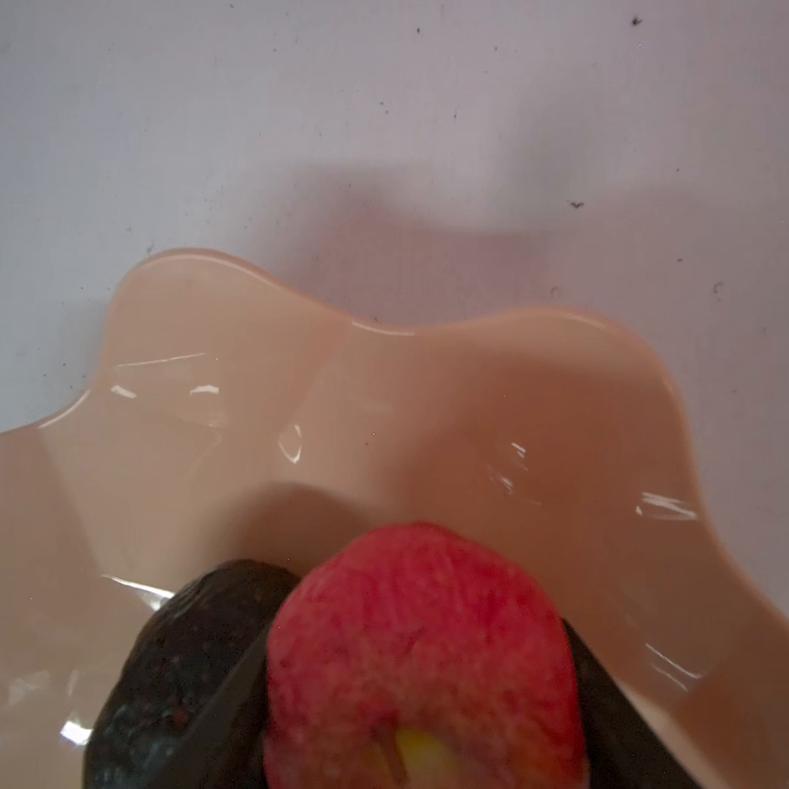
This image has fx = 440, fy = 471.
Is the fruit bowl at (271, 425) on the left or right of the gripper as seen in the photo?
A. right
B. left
B
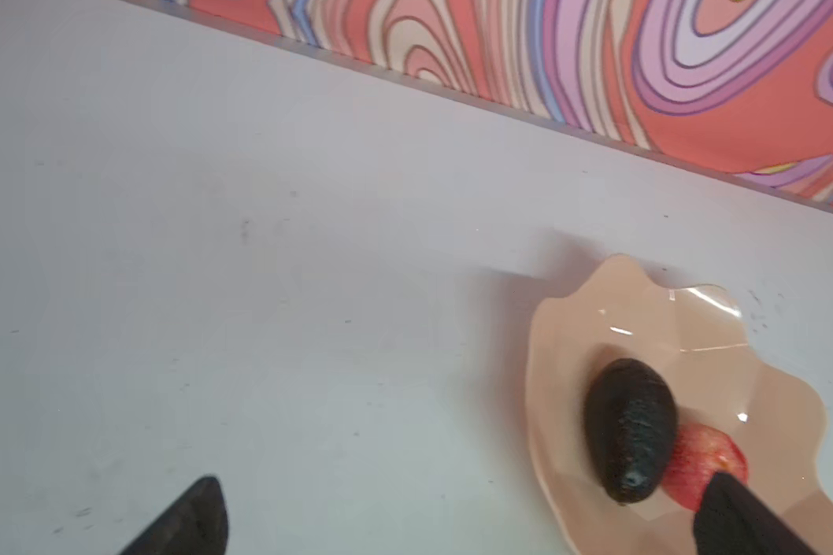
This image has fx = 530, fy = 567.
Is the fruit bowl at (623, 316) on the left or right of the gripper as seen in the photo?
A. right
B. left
A
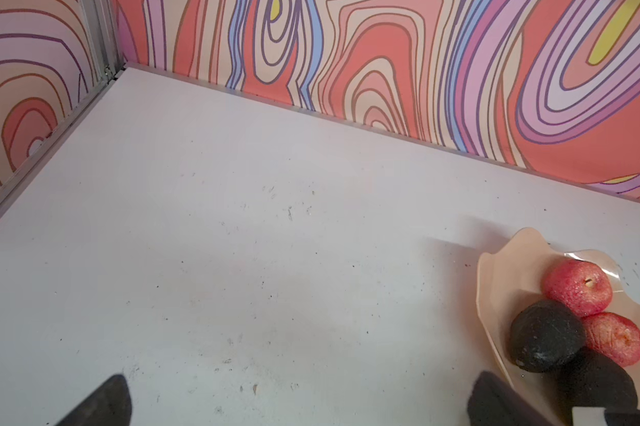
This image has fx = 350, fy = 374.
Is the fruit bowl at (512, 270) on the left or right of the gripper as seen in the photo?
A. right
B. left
A
